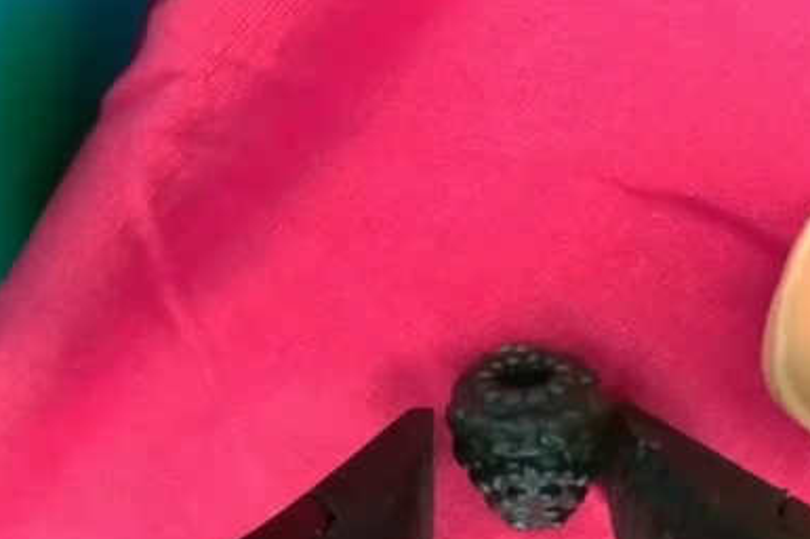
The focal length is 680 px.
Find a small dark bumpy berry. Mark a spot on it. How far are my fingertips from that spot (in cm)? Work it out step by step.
Where the fingertips would meet: at (502, 436), depth ≈ 11.0 cm
Small dark bumpy berry: at (529, 407), depth ≈ 9.3 cm
Ahead = object depth - fingertip depth = 9.3 - 11.0 = -1.7 cm
Right of the fingertips ≈ 0.2 cm
Down from the fingertips ≈ -0.7 cm
Straight-line distance = √(ahead² + right² + down²) = √((-1.7)² + 0.2² + (-0.7)²) = 1.8 cm
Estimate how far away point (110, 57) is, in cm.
10.8
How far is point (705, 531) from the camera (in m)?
0.068
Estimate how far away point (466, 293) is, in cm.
10.6
